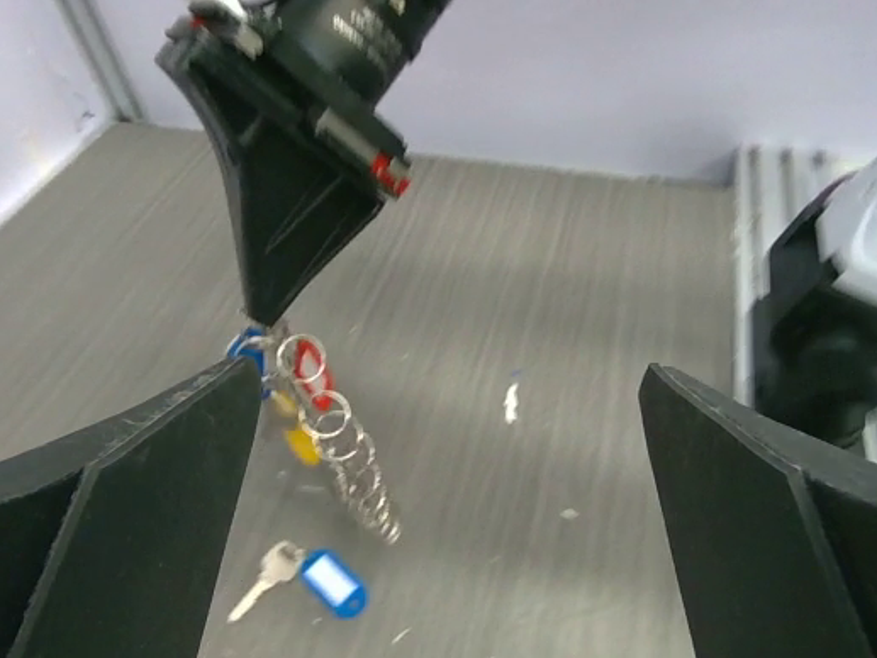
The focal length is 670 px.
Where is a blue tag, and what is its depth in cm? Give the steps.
Pixel: (324, 574)
Opposite edges: (306, 556), (360, 610)
Span in pixels = √((360 − 306)² + (610 − 556)²) = 76 px
Actual span ≈ 4.8 cm
Depth = focal length × actual span ÷ span in pixels = 670 × 4.8 ÷ 76 = 42.3 cm
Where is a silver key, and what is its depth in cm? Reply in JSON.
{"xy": [282, 562], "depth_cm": 41.0}
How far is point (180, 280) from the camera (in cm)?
59.3
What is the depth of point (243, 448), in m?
0.14
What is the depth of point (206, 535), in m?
0.12
